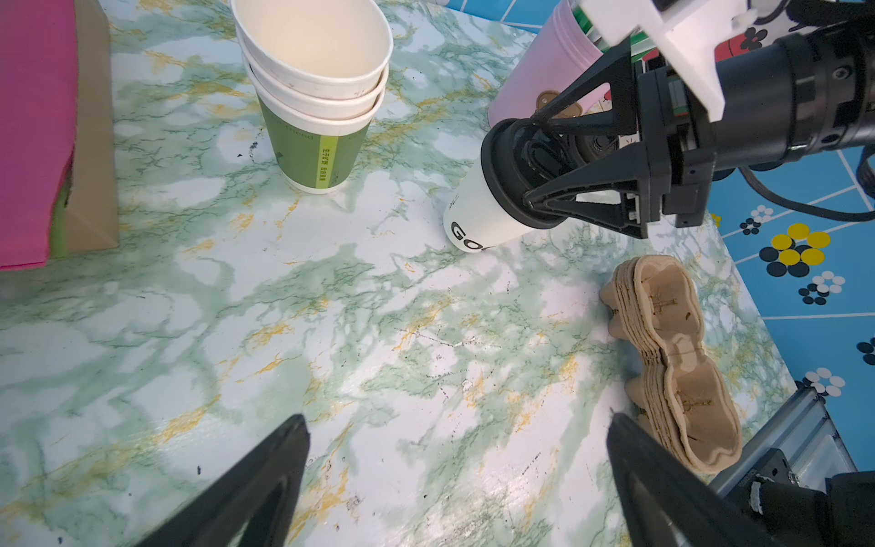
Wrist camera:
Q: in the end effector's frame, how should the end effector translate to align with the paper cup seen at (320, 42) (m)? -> 0.098 to the left; 0.119 up
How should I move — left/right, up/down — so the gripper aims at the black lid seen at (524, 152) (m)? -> 0.054 to the right; 0.050 up
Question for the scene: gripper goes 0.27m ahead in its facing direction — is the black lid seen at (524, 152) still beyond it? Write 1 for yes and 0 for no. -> 0
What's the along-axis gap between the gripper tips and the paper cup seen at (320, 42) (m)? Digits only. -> 0.210
